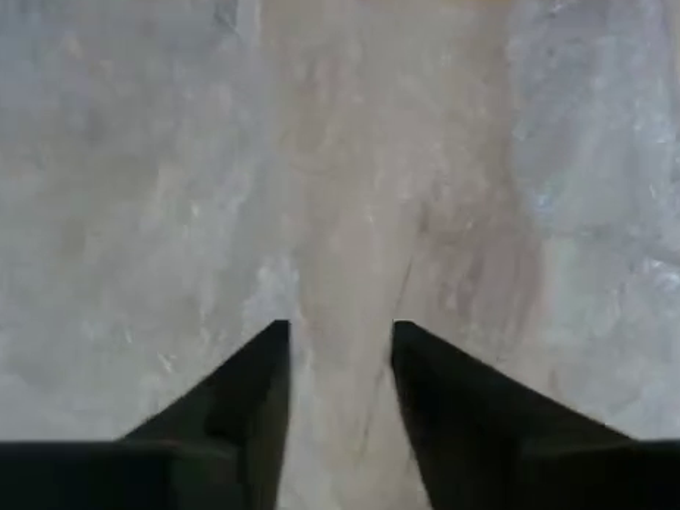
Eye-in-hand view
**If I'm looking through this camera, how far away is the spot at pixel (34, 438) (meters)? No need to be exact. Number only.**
0.16

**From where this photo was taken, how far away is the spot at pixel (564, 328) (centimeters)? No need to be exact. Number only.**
22

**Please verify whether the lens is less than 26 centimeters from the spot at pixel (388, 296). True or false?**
true

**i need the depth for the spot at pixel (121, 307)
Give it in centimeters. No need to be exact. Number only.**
17

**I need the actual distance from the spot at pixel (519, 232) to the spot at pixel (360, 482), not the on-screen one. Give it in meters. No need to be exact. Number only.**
0.12

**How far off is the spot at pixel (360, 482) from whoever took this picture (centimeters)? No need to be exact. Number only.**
19

